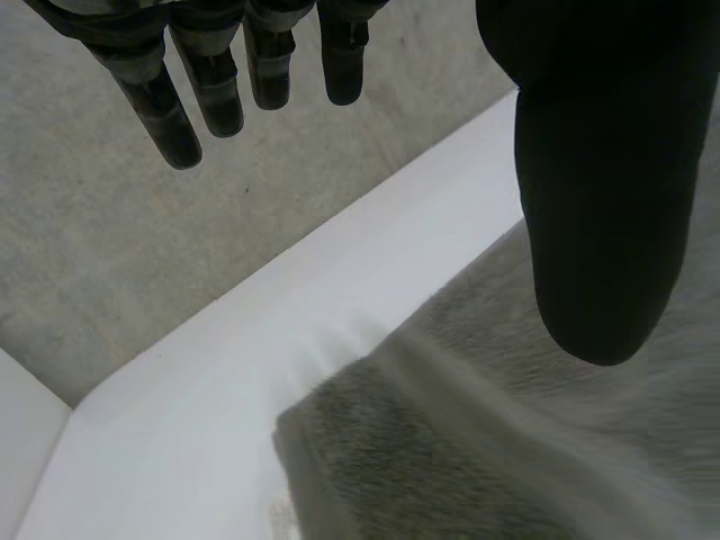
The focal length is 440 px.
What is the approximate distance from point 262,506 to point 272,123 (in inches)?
19.36

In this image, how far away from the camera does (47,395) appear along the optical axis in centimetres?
54.7

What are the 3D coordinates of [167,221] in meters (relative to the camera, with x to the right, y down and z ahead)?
(-0.256, -0.070, 0.580)

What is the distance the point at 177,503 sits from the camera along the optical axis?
29.1cm

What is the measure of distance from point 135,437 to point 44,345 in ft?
0.85

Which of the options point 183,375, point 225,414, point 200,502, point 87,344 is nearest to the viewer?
point 200,502

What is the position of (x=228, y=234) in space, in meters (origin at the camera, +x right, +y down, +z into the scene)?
(-0.183, -0.054, 0.613)

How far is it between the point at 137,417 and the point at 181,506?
18.5 centimetres

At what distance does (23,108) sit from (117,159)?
10.5 cm

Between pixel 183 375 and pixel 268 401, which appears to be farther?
pixel 183 375

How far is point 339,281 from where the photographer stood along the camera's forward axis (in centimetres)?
44.1

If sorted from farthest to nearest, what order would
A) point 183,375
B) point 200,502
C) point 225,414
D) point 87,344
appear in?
point 87,344, point 183,375, point 225,414, point 200,502

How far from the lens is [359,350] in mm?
324

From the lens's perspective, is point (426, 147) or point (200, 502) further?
point (426, 147)

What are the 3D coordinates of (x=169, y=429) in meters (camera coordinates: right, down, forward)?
(-0.167, 0.135, 0.381)

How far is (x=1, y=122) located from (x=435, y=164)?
0.52 metres

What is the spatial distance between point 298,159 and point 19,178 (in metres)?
0.33

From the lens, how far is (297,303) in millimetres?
455

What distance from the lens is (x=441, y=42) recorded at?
661mm

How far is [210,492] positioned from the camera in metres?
0.28

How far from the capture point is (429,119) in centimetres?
68.3

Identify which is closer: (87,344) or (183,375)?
(183,375)

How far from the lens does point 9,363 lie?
0.52 m
